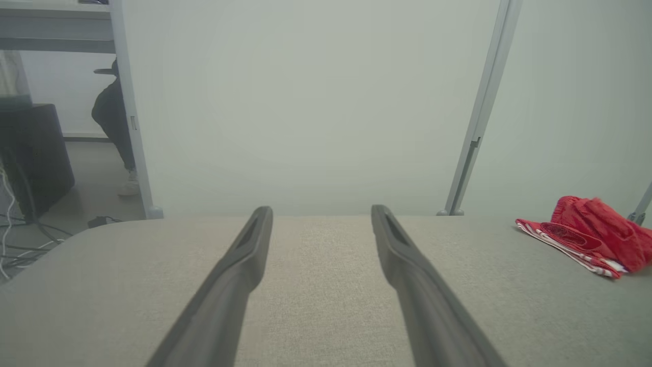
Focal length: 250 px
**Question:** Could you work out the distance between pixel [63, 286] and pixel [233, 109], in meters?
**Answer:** Roughly 0.51 meters.

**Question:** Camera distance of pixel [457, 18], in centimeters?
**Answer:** It's roughly 65 centimeters from the lens.

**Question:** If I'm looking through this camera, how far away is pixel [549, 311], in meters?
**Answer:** It's roughly 0.30 meters from the lens.

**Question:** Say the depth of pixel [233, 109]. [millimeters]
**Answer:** Somewhere near 659 millimeters.

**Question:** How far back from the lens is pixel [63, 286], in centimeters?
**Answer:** Looks like 28 centimeters.

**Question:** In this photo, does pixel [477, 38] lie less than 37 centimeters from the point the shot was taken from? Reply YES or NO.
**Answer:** NO

